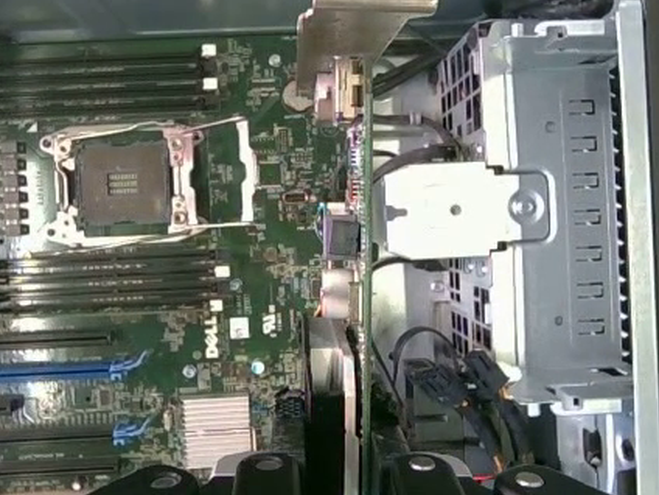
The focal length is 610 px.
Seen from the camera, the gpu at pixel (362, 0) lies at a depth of 11.8 centimetres.
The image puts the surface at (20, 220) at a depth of 37.5 centimetres.
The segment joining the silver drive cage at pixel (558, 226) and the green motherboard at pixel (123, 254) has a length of 25.5 centimetres.
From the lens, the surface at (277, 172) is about 38.7 centimetres away.
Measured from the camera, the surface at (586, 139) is 31.8 centimetres away.
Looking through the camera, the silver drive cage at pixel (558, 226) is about 31.9 centimetres away.
